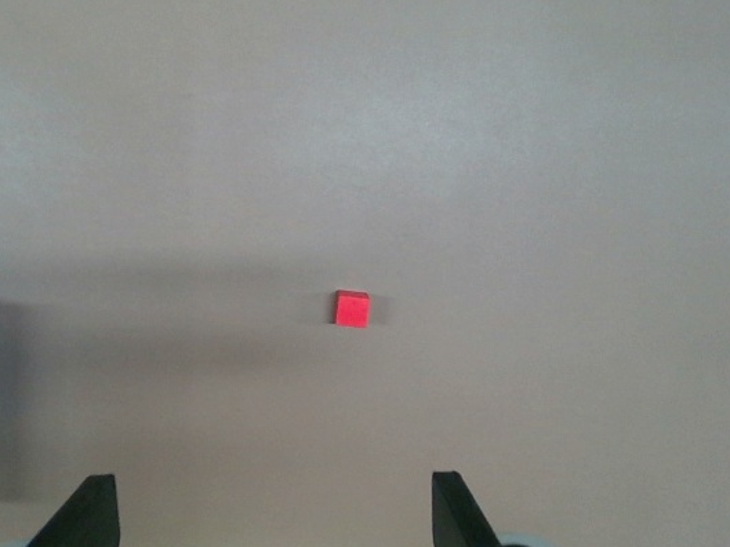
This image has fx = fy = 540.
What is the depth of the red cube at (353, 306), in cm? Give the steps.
Real size ≈ 3.9 cm
Opposite edges: (353, 291), (353, 325)
Apparent size = 325 − 291 = 34 px
Distance = focal length × real size / apparent size = 540 × 3.9 / 34 = 61.9 cm
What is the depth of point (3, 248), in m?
0.63
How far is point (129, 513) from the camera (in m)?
0.69
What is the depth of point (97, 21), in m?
0.58
